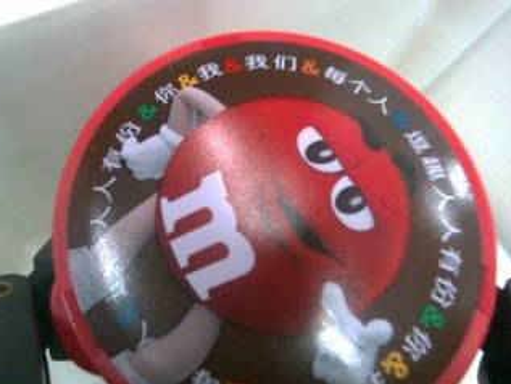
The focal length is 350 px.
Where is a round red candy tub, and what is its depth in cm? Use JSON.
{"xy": [274, 213], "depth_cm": 4.7}
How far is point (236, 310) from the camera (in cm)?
4.3
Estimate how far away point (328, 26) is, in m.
0.09
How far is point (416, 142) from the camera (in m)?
0.05
